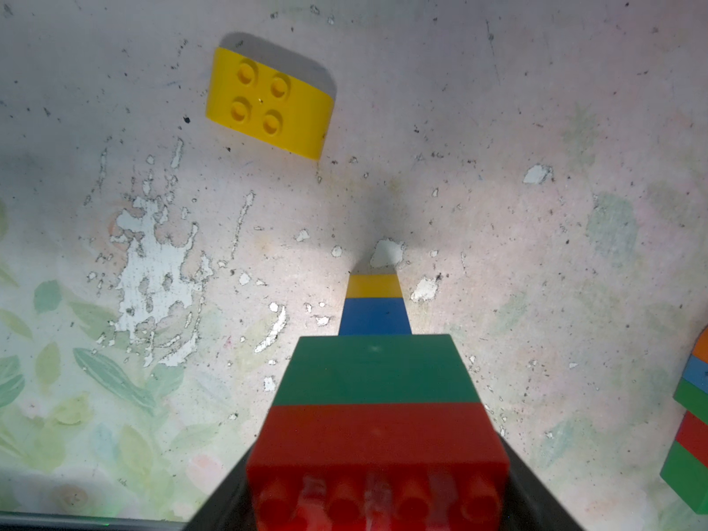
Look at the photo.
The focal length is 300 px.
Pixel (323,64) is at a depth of 16.9 cm.
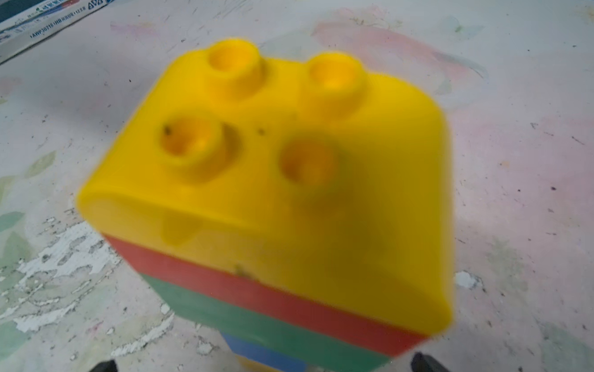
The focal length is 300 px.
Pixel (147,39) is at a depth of 35.0 cm.
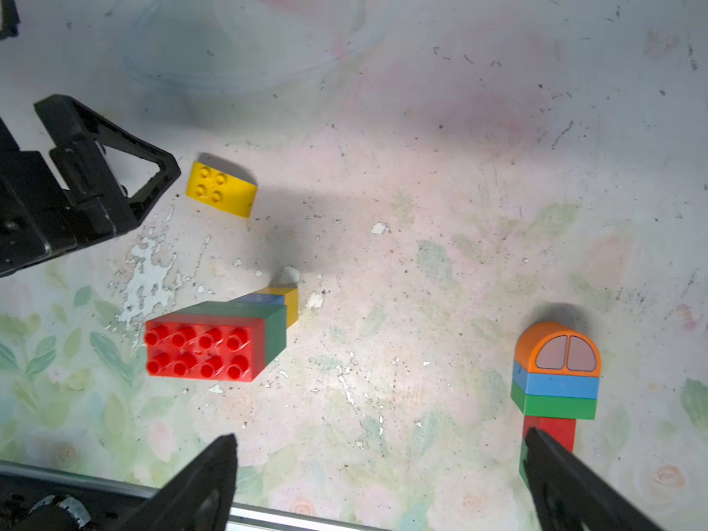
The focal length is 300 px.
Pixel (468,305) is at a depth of 29.0 cm.
